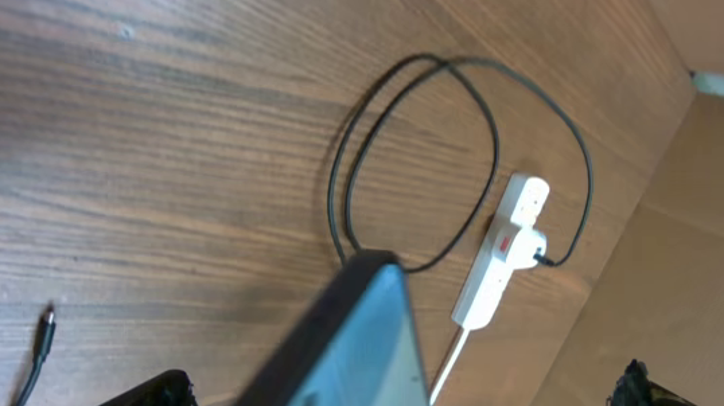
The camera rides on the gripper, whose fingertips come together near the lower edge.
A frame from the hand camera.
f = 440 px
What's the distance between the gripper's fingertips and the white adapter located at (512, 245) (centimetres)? About 42.1 cm.
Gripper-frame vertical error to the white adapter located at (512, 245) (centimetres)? Down by 15.1 cm.
